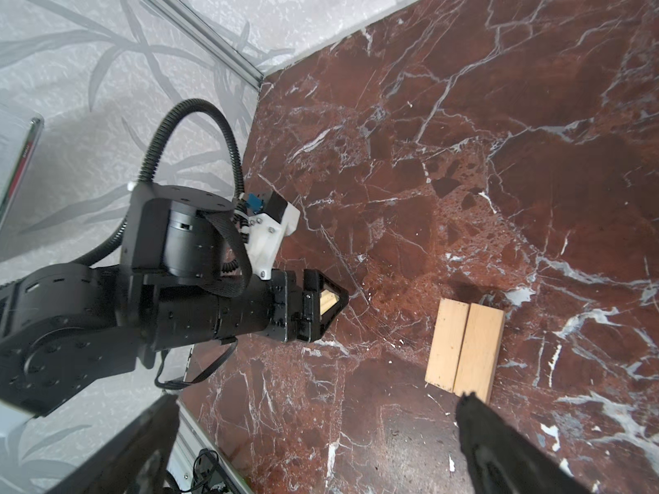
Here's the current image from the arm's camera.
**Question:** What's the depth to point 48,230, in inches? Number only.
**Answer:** 18.1

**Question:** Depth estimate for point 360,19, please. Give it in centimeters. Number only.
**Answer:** 48.5

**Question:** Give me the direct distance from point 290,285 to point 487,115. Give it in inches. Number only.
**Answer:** 10.8

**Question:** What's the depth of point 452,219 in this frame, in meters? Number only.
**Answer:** 0.313

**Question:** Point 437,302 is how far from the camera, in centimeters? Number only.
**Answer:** 30.2

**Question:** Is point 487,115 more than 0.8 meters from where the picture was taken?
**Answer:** No.

